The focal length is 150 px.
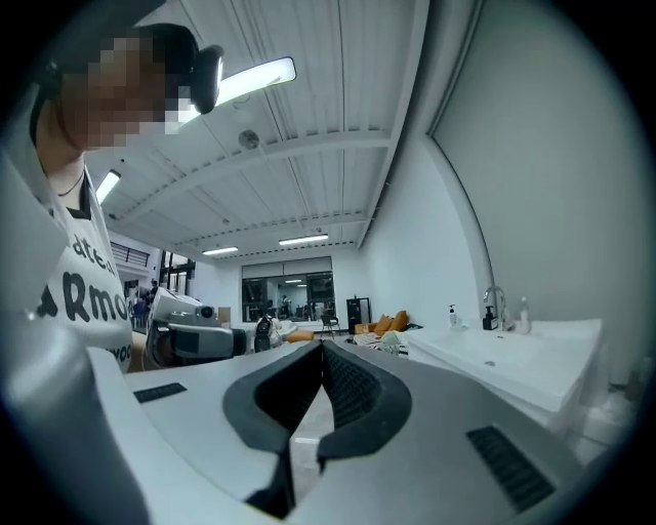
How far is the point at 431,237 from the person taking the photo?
4.322 feet

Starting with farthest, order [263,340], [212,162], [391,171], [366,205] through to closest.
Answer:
[366,205] → [263,340] → [391,171] → [212,162]

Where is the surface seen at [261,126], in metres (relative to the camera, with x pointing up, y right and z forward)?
(1.445, -0.680, 1.251)

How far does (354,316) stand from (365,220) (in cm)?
258.1

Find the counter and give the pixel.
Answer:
(513, 354)

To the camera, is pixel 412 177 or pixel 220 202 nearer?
pixel 412 177

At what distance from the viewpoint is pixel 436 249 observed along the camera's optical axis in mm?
1257

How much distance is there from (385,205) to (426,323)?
1.90 metres

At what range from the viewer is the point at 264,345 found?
2465 millimetres

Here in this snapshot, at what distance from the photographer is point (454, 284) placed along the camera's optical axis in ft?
3.37

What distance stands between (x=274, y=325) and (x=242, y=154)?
9.444 ft

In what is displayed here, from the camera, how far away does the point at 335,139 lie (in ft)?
4.67

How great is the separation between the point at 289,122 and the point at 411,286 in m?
2.37

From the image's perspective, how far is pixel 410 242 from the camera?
175.5cm

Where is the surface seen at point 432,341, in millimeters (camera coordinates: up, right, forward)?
(-432, 578, 696)

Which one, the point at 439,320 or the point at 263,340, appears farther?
the point at 263,340

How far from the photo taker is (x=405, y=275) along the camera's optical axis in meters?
1.97

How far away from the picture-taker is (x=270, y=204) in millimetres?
2669
